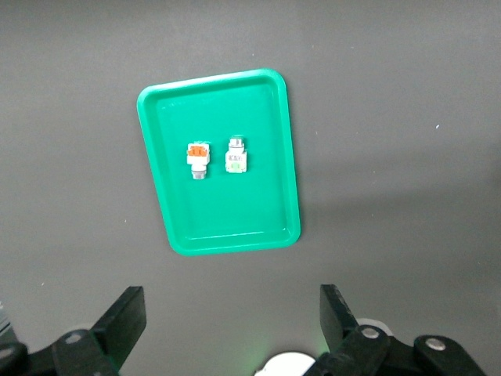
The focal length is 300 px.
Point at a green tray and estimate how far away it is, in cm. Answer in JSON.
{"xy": [221, 213], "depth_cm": 61.3}
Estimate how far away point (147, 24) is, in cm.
51.9
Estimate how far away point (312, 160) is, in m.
0.568
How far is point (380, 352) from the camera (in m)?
0.096
